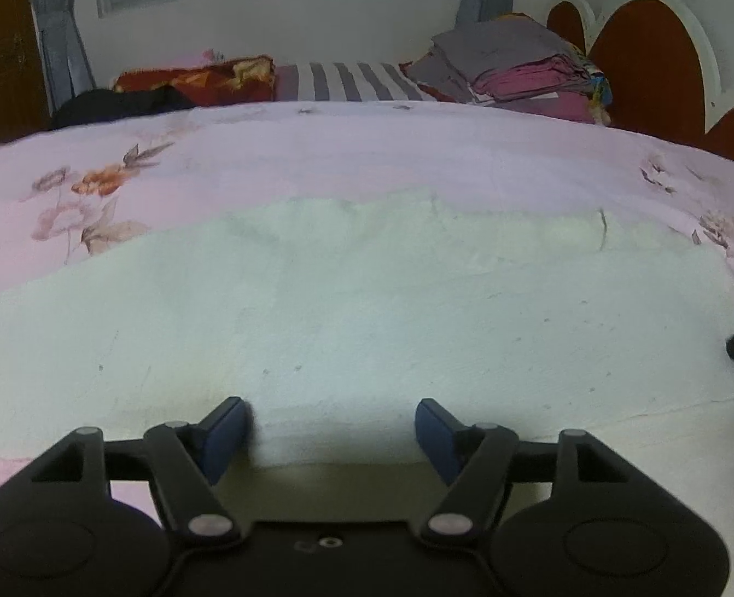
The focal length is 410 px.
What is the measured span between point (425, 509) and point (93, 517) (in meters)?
0.11

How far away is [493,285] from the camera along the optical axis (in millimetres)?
211

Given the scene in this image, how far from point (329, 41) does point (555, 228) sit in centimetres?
166.0

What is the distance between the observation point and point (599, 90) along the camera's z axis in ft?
3.65

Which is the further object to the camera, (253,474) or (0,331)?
(0,331)

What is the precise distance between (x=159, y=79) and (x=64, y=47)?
65.6cm

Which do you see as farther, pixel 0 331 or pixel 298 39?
pixel 298 39

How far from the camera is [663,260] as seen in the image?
9.74 inches

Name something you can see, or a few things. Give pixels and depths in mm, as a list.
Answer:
- cream garment [396,313]: 192 mm
- bed [286,159]: 292 mm

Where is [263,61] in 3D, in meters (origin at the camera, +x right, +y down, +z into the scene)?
(-0.314, -0.763, 1.111)

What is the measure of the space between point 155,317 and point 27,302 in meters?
0.10

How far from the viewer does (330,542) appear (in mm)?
57

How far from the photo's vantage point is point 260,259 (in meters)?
0.21

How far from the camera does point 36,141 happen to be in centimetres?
33.3

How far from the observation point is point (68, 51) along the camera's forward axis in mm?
1110

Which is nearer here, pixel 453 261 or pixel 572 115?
pixel 453 261

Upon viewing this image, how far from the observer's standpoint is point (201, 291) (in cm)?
19.3

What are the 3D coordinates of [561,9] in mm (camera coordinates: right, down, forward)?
(896, -1280, 1308)
